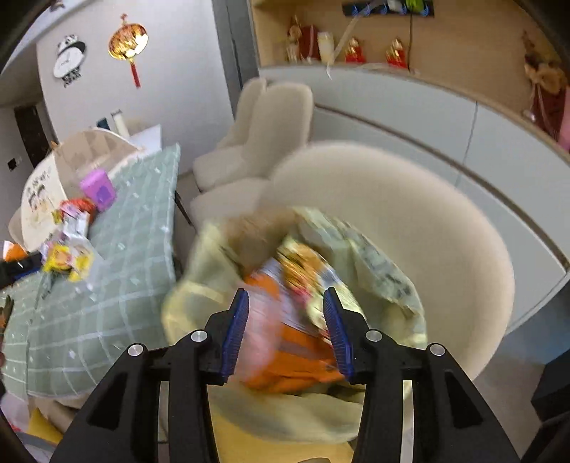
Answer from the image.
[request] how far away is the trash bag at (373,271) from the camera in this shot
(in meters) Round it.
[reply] 0.22 meters
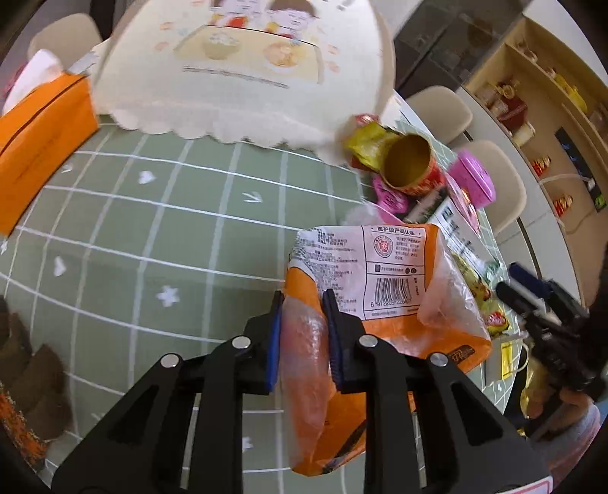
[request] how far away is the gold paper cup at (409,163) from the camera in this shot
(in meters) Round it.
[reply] 0.23 meters
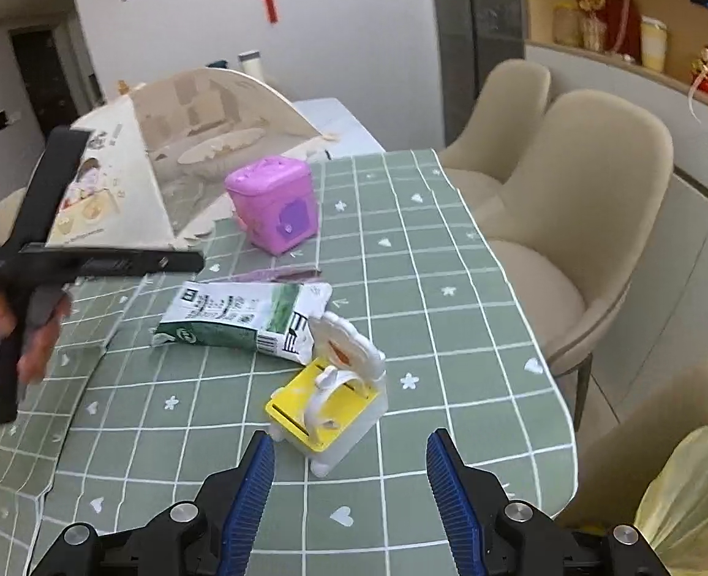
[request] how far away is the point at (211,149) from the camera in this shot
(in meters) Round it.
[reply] 0.68 meters
